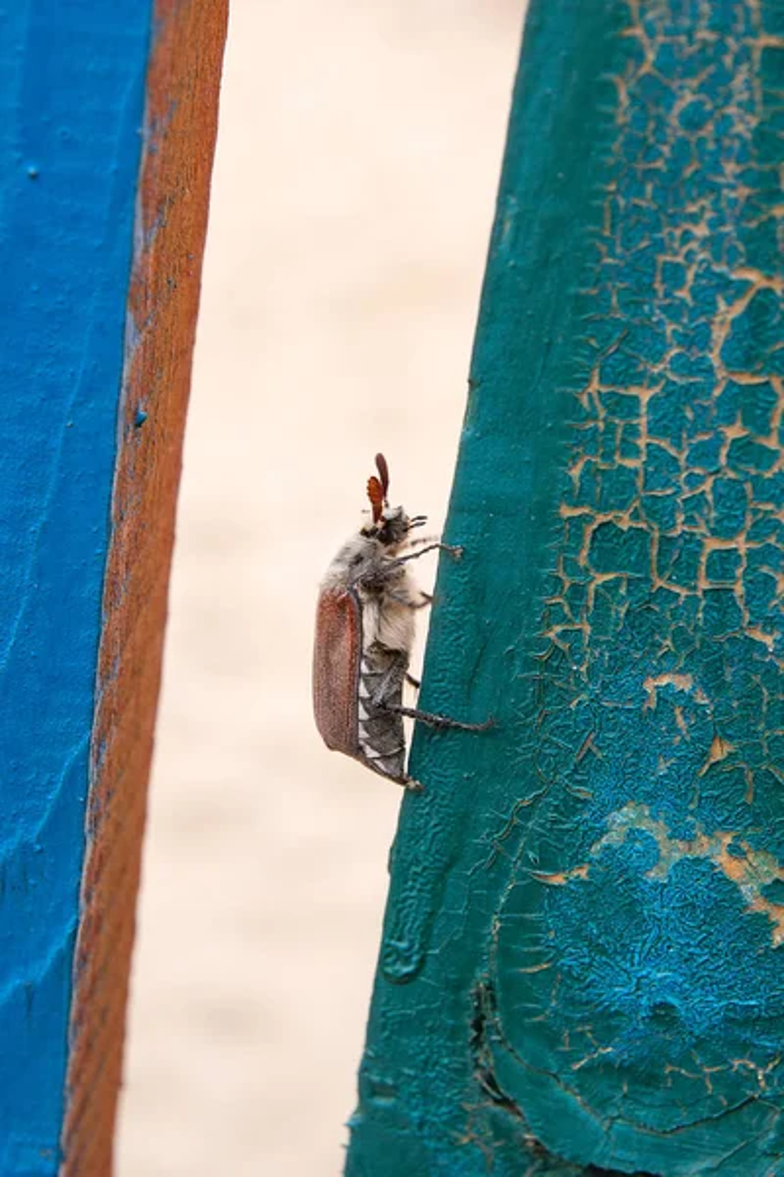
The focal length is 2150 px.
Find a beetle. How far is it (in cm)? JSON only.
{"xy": [373, 638], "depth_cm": 21.5}
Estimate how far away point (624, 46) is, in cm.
14.2
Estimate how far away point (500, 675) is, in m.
0.152
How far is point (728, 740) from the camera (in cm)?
15.1
